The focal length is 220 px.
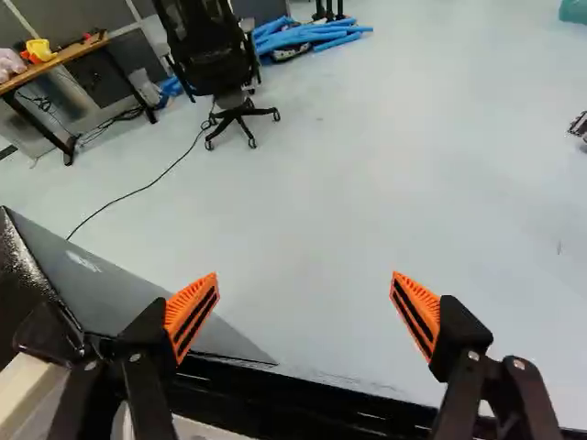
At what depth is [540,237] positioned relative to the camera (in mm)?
968

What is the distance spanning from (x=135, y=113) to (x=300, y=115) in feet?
6.212

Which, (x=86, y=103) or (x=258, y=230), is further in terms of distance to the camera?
(x=86, y=103)

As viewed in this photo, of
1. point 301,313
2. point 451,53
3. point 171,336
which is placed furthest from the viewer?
point 451,53

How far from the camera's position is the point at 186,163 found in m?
1.742

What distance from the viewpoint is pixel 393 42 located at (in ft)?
7.799

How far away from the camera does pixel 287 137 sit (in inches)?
67.44

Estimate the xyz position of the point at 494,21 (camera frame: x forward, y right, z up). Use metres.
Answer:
(2.364, 2.203, 2.399)

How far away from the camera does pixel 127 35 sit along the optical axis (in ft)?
6.799

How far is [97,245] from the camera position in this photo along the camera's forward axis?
1399mm

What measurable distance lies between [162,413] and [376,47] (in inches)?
127.43

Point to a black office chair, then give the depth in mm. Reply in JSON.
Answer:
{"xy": [209, 55], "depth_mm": 1360}

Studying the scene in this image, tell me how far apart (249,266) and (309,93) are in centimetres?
176.9

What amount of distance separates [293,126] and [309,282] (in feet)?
4.369

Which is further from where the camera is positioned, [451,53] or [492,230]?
[451,53]

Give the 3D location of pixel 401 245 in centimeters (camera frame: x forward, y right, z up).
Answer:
(106.4, 48.1, -7.1)

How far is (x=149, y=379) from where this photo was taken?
9.4cm

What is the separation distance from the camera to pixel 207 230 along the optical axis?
1321 mm
